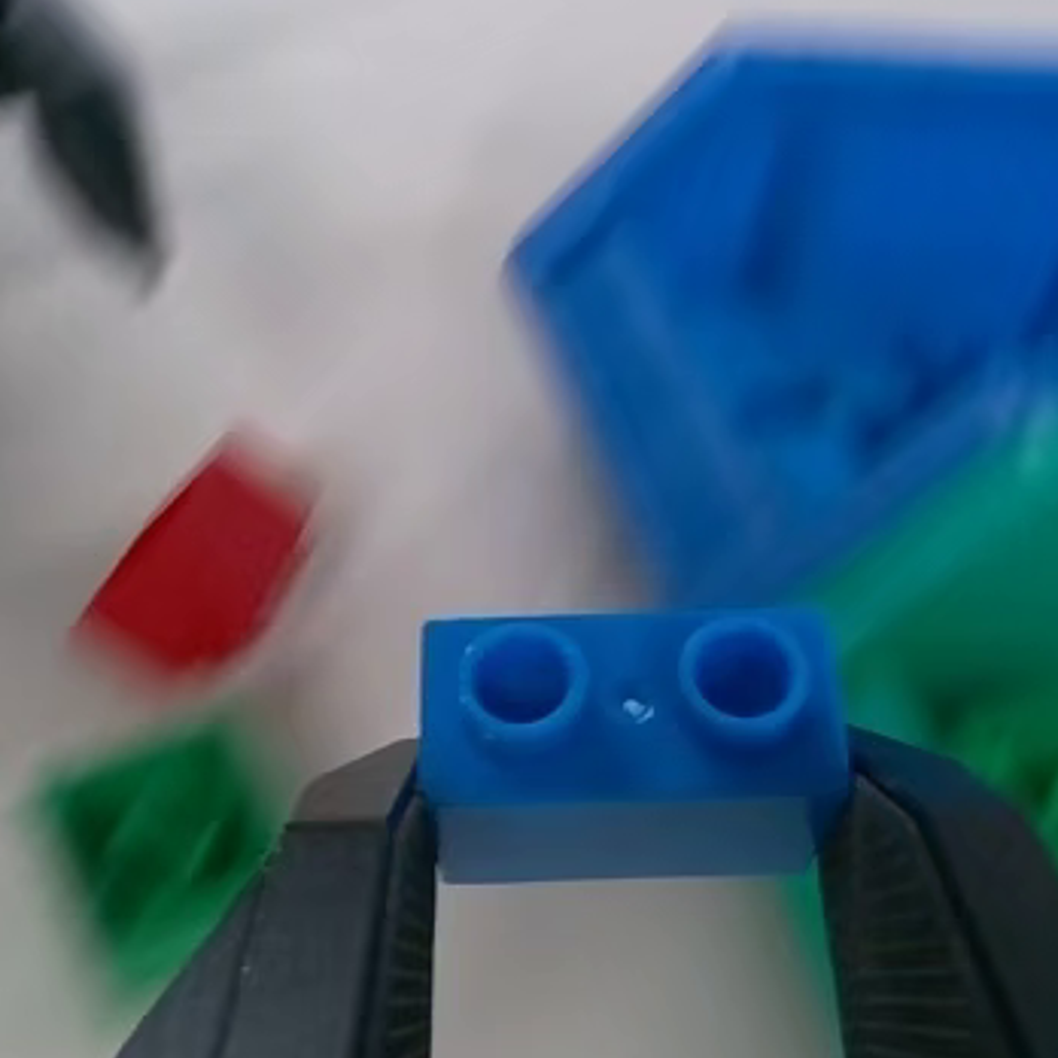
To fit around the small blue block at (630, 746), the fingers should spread 3.2 cm.
